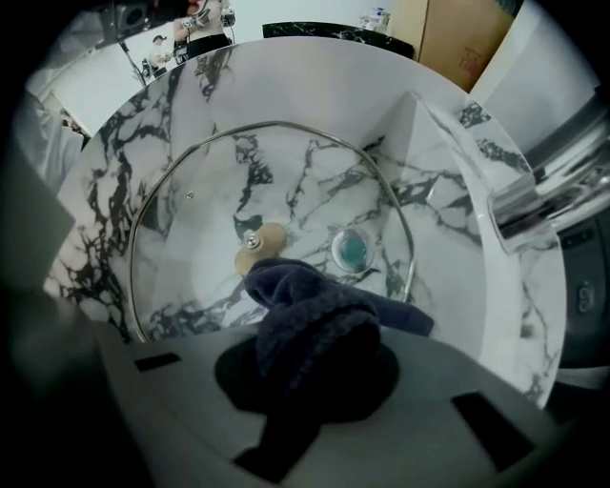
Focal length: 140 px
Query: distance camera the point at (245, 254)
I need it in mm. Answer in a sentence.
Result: The camera is separated from the point at (245, 254) by 168 millimetres.
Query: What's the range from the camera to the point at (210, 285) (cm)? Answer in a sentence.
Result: In camera coordinates, the point at (210, 285) has a depth of 16.0 centimetres.
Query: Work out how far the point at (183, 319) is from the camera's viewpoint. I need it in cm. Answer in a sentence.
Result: The z-distance from the camera to the point at (183, 319) is 14.3 centimetres.
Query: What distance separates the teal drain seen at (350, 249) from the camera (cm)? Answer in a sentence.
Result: Along the camera's viewing axis, the teal drain seen at (350, 249) is 18.0 centimetres out.
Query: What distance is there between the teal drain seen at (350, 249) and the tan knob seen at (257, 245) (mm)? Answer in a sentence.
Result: A string stretched from the teal drain seen at (350, 249) to the tan knob seen at (257, 245) would measure 115 millimetres.
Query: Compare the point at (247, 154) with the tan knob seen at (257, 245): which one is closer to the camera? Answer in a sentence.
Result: When the point at (247, 154) and the tan knob seen at (257, 245) are compared by distance to the camera, the closer is the tan knob seen at (257, 245).
